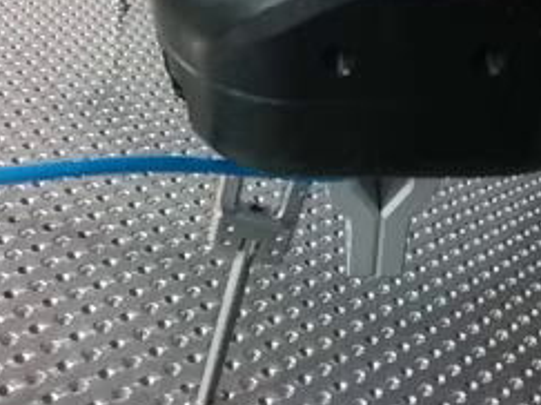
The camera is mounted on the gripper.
Which lies at a shorter distance from the camera: the spot at pixel 479,394 or the spot at pixel 228,234?
the spot at pixel 228,234

Who's closer to the camera, the spot at pixel 406,292 or the spot at pixel 181,381?
the spot at pixel 181,381

Which is farther out, the spot at pixel 203,281 or the spot at pixel 335,221?
the spot at pixel 335,221

What's the distance from my viewpoint to the spot at pixel 107,188? A rough figure will do.
roughly 46 cm

Give the 3D distance separating the spot at pixel 479,394 and the spot at pixel 203,281. A rough figure will do.
roughly 17 cm

